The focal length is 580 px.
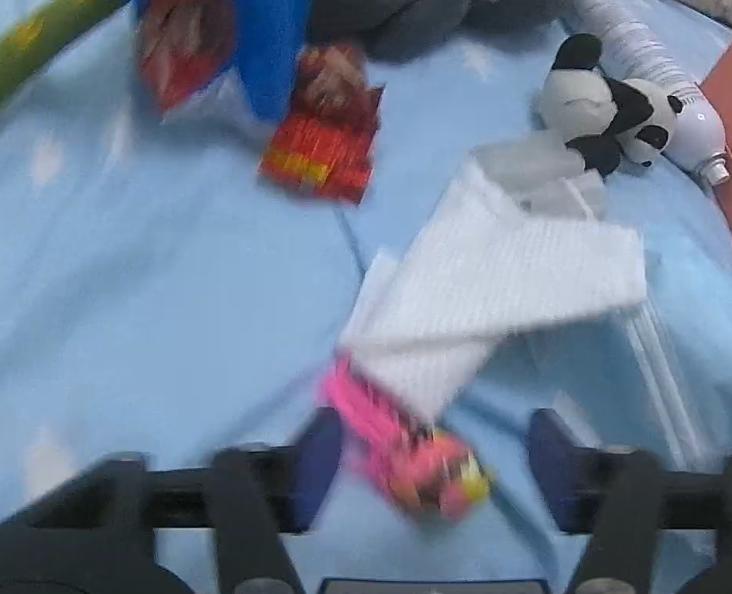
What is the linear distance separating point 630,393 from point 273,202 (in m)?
0.182

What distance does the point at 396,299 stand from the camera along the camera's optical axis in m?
0.233

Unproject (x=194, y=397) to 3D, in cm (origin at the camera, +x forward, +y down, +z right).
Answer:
(21.3, 3.8, -6.6)

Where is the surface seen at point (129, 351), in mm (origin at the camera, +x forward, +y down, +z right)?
(215, 21, -93)

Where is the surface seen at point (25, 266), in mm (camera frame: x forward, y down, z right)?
(217, -12, -147)

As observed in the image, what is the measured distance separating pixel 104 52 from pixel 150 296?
0.543 feet

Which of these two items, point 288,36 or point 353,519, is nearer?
point 353,519

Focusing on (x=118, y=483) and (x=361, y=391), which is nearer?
(x=118, y=483)

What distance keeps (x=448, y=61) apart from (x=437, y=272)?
0.208m

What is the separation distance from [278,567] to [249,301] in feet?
0.596

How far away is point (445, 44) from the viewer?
1.270 feet

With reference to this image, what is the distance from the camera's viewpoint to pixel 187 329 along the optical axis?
22.7cm

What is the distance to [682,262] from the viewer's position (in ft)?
0.714

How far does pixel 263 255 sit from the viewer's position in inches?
10.07

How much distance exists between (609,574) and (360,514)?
15.9 centimetres

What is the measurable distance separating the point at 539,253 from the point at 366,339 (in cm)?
8.2

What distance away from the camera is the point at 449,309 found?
8.91 inches

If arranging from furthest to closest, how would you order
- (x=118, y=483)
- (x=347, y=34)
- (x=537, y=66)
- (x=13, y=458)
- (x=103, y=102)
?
(x=537, y=66) > (x=347, y=34) > (x=103, y=102) > (x=13, y=458) > (x=118, y=483)

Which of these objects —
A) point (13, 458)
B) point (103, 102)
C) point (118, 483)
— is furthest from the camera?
point (103, 102)

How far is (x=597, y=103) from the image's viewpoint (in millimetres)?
349

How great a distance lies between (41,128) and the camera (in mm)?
253

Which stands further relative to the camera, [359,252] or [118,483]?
[359,252]

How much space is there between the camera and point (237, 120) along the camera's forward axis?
0.266m
